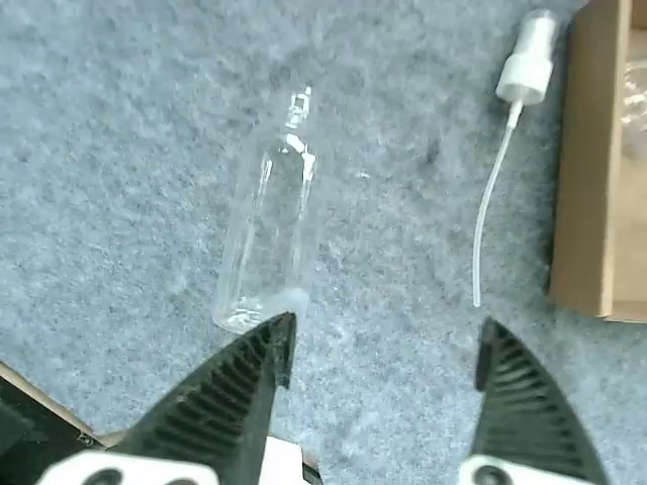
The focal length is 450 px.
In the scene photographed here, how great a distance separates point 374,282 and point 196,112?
12.3 centimetres

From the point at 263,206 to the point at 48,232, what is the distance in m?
0.103

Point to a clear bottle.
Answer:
[268, 216]

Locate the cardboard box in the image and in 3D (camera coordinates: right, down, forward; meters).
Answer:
(592, 172), at (0.119, -0.033, 0.211)

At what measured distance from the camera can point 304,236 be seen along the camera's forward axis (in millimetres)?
232

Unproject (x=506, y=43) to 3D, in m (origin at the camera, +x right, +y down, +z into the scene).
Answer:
(0.087, -0.102, 0.234)

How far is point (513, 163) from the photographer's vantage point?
239 mm

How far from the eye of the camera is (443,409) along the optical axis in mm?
246

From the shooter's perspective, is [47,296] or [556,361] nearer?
[47,296]

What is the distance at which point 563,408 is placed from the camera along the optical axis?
91mm

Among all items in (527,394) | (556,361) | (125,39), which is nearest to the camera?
(527,394)

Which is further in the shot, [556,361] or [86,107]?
[556,361]

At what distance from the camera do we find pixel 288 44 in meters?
0.225

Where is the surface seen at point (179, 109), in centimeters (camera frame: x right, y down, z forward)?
(-7.6, -6.5, 22.2)

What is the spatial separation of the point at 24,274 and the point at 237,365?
174 mm

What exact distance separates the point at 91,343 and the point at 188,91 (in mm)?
133

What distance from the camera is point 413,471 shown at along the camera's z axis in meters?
0.247

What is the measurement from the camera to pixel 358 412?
0.792 ft

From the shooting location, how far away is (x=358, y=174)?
23.2 cm
